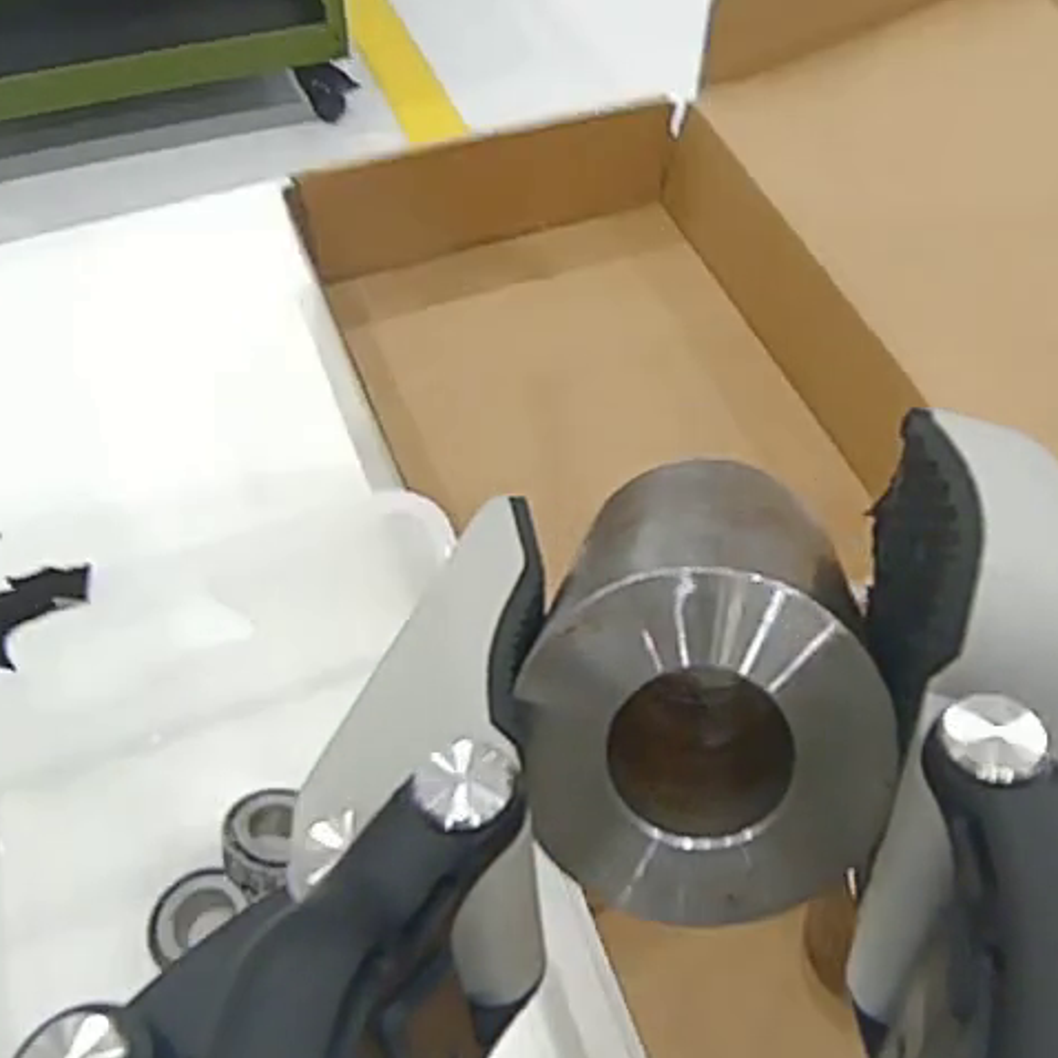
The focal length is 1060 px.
From one end to the other, the grey metal cylinder is roughly 52 millimeters.
To fit around the grey metal cylinder, the fingers should spread 35 millimeters.
The camera is separated from the grey metal cylinder by 110 millimeters.
